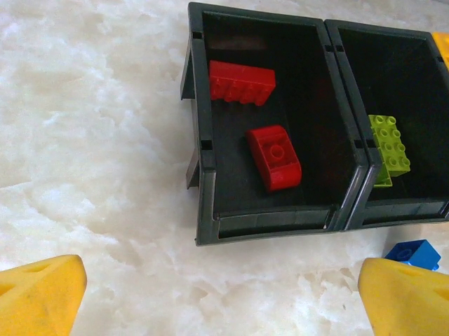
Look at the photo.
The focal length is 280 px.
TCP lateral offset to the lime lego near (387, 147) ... Right 16.9 cm.
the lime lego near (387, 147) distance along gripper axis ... 19.3 cm.
